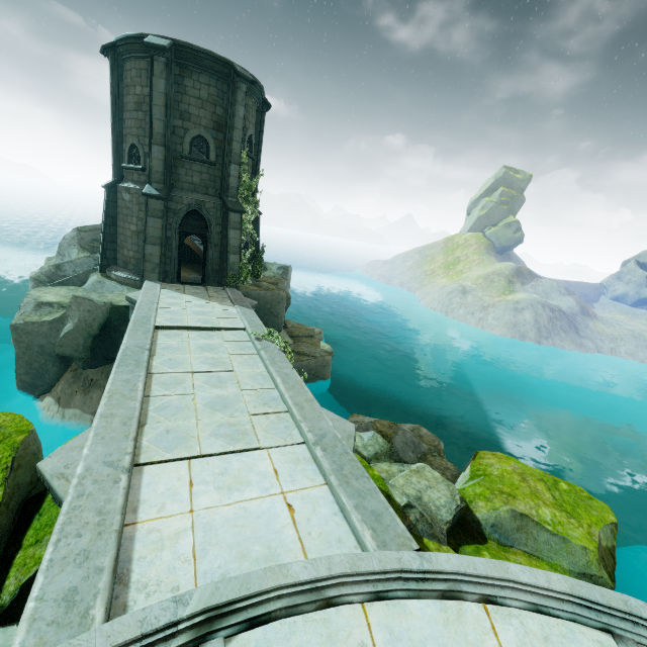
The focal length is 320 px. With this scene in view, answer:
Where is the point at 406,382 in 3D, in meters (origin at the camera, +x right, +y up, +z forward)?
(9.17, -6.50, 35.56)

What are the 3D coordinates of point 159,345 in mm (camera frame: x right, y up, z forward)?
(-4642, -614, 9141)

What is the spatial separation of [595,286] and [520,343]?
4047 cm

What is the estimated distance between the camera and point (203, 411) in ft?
21.4

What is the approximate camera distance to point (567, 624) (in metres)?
3.77

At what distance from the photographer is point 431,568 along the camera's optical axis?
3934 millimetres

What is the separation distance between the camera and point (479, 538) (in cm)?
805

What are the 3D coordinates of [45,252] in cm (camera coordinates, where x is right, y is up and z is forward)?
(-6686, 1717, 7794)

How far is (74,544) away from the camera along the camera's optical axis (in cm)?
355

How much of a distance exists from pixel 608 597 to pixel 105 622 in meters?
5.61

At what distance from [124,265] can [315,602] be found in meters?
16.9

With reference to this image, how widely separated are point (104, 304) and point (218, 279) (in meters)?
5.40

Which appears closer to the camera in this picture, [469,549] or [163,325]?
[469,549]

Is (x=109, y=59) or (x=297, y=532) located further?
(x=109, y=59)

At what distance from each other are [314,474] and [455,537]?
15.3 ft

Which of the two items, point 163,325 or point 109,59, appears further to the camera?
point 109,59

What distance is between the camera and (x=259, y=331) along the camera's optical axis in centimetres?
1098

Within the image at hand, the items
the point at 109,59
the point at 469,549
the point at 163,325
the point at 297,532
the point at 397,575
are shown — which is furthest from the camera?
the point at 109,59

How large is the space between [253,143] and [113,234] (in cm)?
849

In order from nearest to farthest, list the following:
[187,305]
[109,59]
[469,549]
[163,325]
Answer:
[469,549] < [163,325] < [187,305] < [109,59]

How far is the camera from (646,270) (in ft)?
190

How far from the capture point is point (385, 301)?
5931 cm

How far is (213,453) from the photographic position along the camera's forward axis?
17.9 feet
